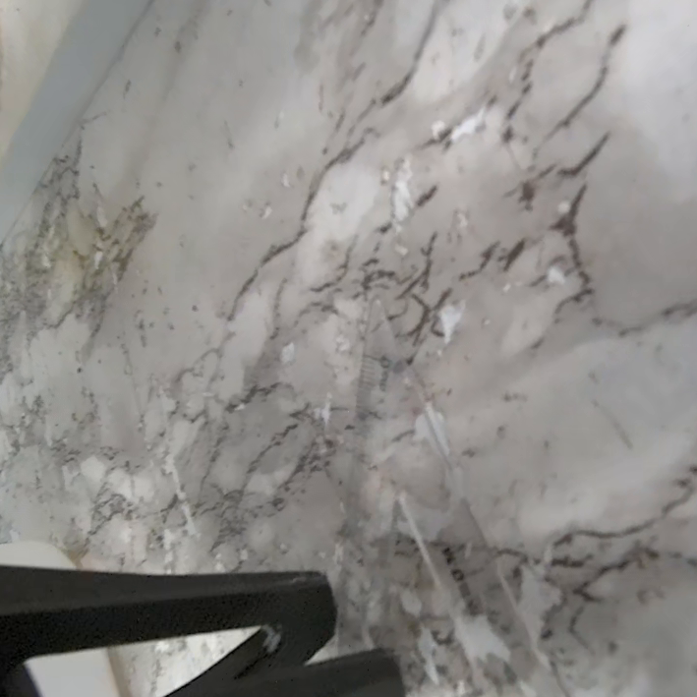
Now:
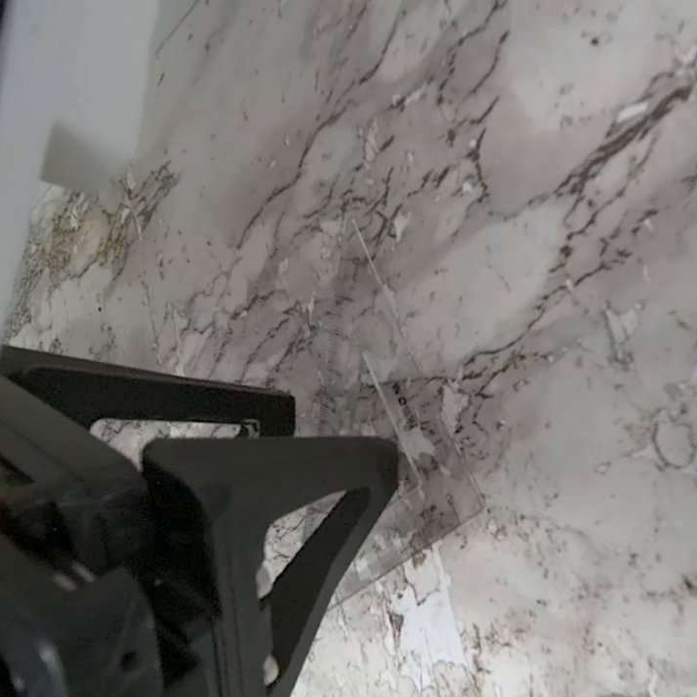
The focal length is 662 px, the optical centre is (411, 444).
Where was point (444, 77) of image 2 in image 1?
[515, 98]
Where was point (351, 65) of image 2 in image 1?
[369, 76]
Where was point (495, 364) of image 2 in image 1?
[607, 554]
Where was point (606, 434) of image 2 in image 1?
out of view
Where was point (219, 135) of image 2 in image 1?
[199, 166]
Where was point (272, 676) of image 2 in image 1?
moved
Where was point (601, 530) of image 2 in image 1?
out of view
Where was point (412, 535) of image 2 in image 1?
out of view
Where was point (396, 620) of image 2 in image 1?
out of view
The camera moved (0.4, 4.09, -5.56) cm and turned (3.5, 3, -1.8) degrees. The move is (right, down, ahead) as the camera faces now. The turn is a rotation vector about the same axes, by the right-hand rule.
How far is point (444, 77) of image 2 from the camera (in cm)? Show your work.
Match in image 1: (515, 98)
Lens distortion: small, but non-square pixels can throw off triangulation
Estimated depth ≈ 16.4 cm
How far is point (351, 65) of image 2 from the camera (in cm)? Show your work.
Match in image 1: (369, 76)
Lens distortion: small, but non-square pixels can throw off triangulation
Estimated depth ≈ 18.5 cm
